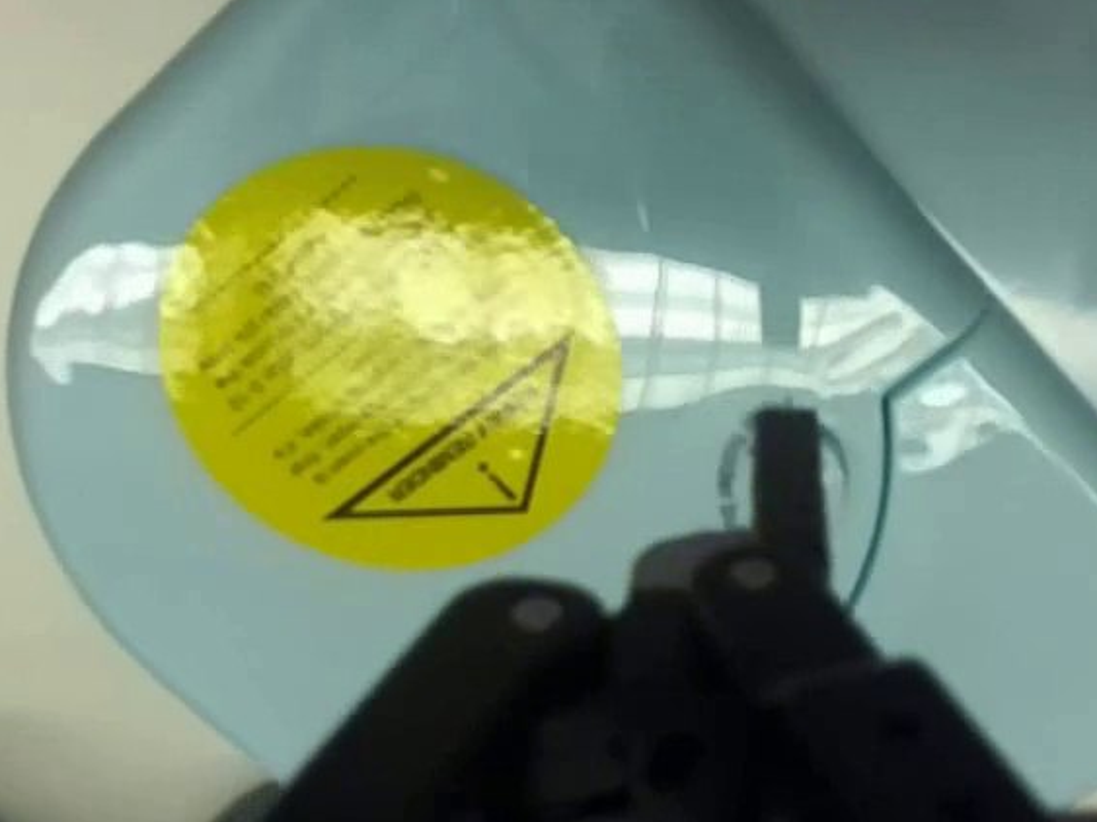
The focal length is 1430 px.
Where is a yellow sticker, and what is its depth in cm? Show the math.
Pixel: (392, 359)
Edges: (158, 358), (622, 358)
Apparent span = 622 − 158 = 464 px
Actual span ≈ 6.5 cm
Depth = focal length × actual span ÷ apparent span = 1430 × 6.5 ÷ 464 = 20.0 cm
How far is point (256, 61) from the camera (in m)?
0.185
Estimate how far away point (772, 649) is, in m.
0.113
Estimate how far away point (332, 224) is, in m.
0.193
